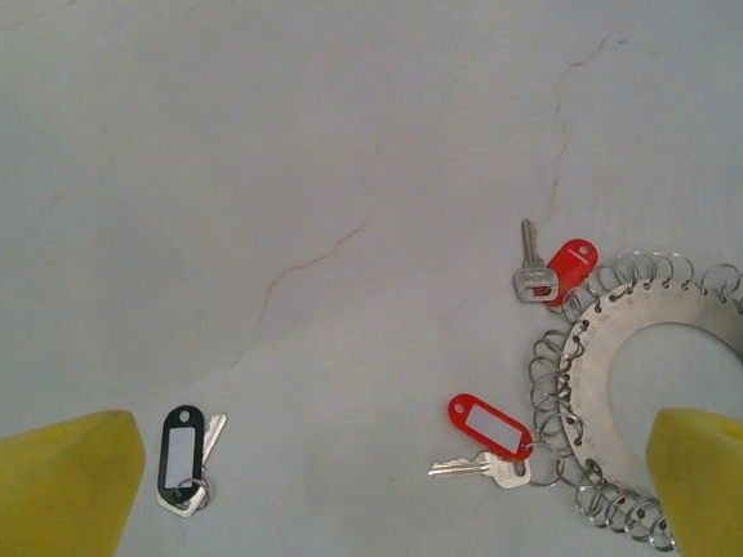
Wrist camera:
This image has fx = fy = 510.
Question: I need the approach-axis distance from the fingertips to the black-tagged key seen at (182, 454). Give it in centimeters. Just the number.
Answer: 12.4

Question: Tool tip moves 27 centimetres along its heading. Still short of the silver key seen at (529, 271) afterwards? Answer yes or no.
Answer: No.

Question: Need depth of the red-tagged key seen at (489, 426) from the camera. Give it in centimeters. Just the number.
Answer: 27.4

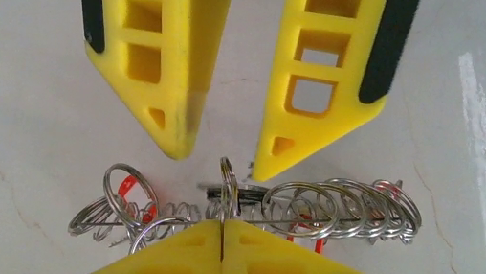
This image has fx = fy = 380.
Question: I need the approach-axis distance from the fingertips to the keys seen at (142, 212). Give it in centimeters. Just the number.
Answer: 13.0

